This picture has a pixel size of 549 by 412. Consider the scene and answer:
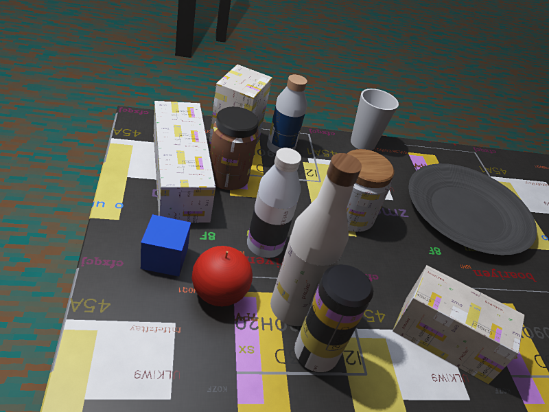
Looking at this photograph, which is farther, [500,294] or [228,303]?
[500,294]

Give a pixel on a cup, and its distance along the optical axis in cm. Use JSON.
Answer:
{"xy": [372, 117], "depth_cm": 85.7}

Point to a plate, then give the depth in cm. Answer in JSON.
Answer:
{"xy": [472, 209], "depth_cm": 84.0}

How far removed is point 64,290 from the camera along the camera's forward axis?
157.3 cm

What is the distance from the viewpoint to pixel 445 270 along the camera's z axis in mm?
725

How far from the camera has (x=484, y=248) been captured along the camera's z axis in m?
0.75

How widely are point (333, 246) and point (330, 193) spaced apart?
0.06 metres

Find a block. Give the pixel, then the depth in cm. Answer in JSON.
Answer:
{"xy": [165, 245], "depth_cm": 59.3}

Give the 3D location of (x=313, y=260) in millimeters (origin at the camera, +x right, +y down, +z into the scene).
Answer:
(41, 57, 523)

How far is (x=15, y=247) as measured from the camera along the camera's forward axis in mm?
1655

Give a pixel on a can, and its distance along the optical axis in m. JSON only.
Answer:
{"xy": [333, 317], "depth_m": 0.492}

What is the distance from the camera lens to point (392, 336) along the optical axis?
0.62 meters

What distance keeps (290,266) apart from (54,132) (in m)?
1.89

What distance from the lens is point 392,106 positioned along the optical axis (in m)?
0.88

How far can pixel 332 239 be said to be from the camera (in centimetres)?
50.8

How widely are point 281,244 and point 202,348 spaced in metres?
0.18

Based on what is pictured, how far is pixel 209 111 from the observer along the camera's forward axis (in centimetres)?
246.9

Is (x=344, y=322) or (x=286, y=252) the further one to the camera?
(x=286, y=252)

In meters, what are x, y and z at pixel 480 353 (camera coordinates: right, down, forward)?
(0.238, 0.171, 0.576)

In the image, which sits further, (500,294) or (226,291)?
(500,294)

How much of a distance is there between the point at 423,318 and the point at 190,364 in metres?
0.28
